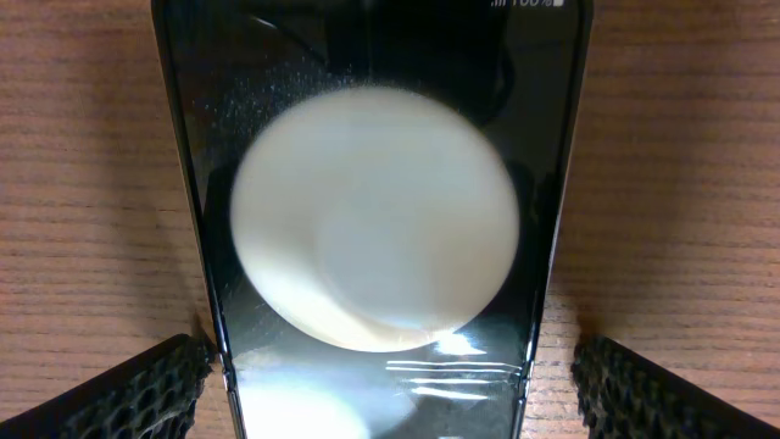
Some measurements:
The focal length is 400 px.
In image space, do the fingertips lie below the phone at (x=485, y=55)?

yes

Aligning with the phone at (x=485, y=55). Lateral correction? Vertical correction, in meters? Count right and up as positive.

(+0.017, +0.068)

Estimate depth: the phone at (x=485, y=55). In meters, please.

0.066

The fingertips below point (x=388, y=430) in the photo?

no

